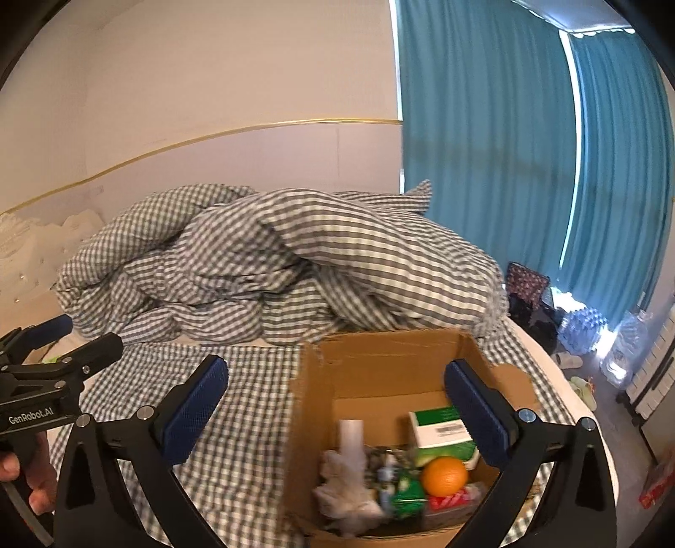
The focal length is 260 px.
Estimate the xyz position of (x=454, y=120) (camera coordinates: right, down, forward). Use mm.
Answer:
(671, -927, 1170)

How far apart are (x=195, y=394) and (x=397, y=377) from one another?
38.3 cm

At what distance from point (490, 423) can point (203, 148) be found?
1527 millimetres

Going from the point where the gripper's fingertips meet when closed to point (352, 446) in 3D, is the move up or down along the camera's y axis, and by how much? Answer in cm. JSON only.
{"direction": "down", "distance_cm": 18.4}

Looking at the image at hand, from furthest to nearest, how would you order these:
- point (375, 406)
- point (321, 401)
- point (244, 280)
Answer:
point (244, 280) → point (375, 406) → point (321, 401)

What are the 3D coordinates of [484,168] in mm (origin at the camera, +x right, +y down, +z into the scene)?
(910, -706, 1315)

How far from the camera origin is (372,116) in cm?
112.6

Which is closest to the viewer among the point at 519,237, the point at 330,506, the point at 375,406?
the point at 330,506

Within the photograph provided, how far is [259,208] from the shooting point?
45.0 cm

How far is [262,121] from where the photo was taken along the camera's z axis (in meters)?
1.106

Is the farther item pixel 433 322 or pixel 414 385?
pixel 414 385

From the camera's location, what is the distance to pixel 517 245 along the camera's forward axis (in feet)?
5.236

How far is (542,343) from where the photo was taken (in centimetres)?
121.5

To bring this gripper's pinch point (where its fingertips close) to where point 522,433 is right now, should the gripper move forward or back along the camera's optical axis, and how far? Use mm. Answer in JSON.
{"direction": "back", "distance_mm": 71}

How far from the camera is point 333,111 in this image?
3.626 ft

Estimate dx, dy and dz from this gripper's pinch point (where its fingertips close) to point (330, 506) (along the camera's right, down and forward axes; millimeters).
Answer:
(-9, 217, 85)

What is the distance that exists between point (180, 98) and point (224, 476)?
1.640 m

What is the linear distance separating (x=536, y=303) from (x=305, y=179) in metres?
1.791

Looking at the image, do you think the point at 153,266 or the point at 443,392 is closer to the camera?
the point at 443,392

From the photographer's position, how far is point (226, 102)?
1031 mm

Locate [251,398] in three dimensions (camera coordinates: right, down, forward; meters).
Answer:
(-0.166, 0.224, 0.450)

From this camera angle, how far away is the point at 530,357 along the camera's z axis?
44.4cm

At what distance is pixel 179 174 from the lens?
1.185 m

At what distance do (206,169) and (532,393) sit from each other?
1.548 meters

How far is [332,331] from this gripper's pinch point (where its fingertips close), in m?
0.440

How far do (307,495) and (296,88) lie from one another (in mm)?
1474
